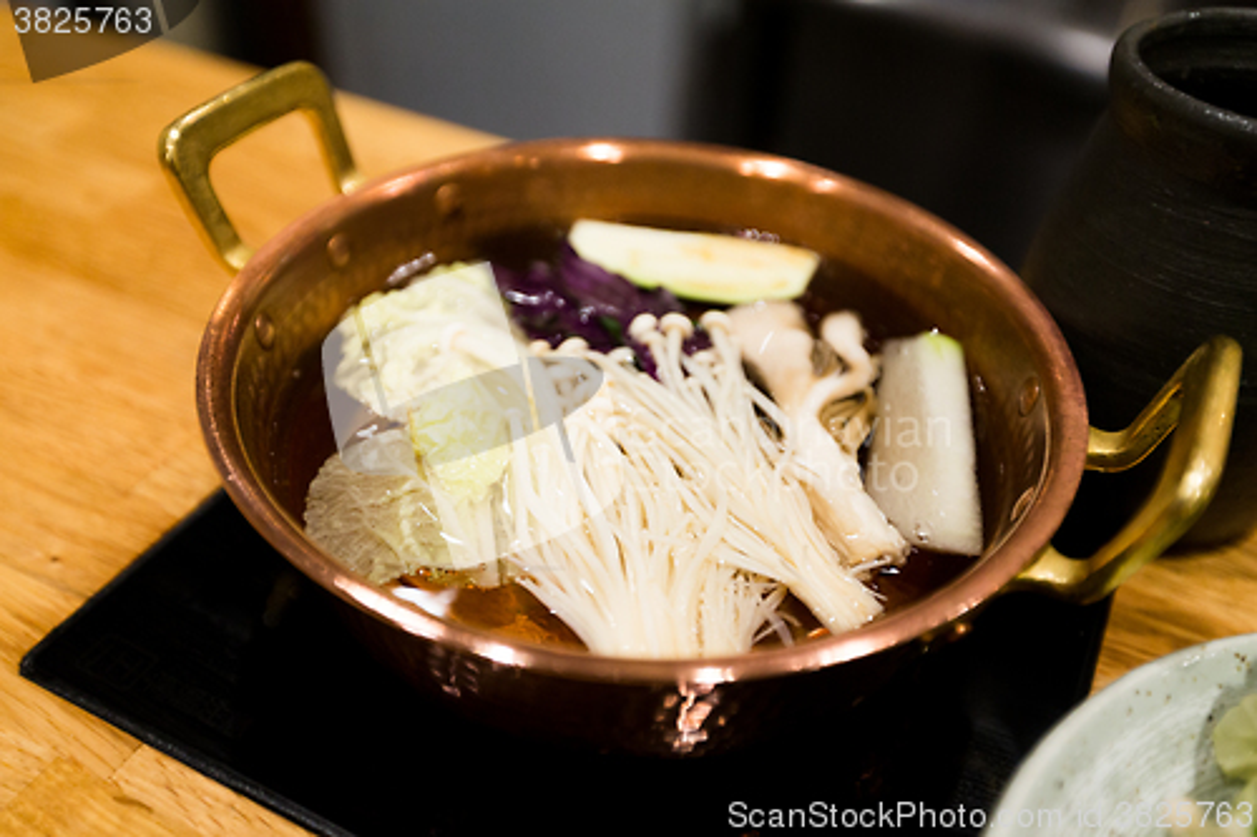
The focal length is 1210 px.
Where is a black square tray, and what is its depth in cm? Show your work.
Pixel: (446, 772)
Edges: (23, 667), (1026, 750)
Apparent size = sqrt((1026 - 23)^2 + (750 - 667)^2) = 1006 px
True size ≈ 24.6 cm
Depth = focal length * true size / apparent size = 1210 * 24.6 / 1006 = 29.6 cm
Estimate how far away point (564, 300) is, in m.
0.38
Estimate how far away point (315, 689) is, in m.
0.30
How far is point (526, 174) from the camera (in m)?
0.37
